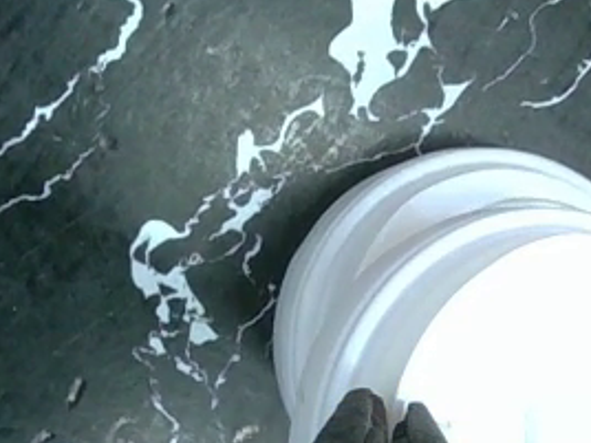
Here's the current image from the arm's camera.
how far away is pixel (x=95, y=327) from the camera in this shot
roughly 222 mm
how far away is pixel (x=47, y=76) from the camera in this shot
roughly 214 mm
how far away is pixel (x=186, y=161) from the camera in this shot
roughly 221 mm
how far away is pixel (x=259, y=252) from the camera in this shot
roughly 227 mm
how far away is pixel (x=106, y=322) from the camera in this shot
roughly 222 mm
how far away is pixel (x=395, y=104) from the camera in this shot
roughly 228 mm
